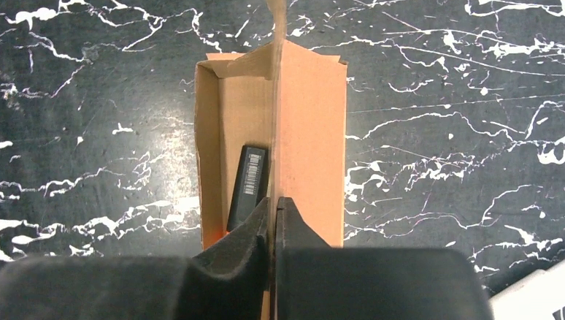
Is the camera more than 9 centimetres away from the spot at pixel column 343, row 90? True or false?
true
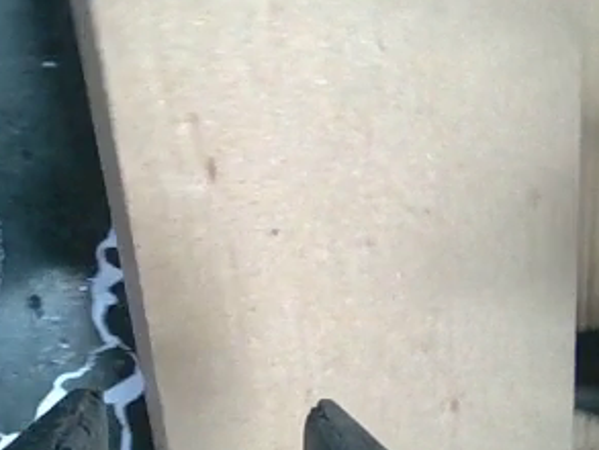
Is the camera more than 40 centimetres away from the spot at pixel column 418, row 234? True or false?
false
